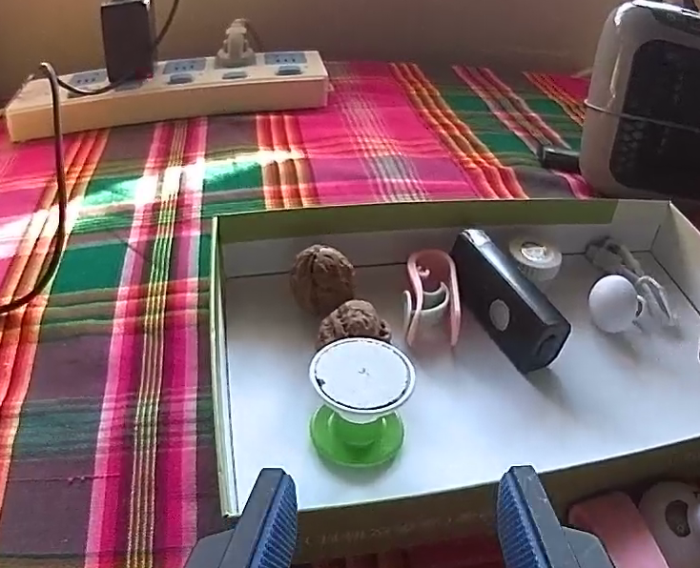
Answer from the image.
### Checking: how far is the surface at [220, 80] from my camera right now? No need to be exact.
42 centimeters

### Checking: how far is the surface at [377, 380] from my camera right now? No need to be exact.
18 centimeters

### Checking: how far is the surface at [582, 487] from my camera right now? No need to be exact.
16 centimeters

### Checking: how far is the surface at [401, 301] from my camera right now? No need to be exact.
26 centimeters

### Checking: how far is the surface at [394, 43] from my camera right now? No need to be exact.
57 centimeters

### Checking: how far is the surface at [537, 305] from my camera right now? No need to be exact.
22 centimeters

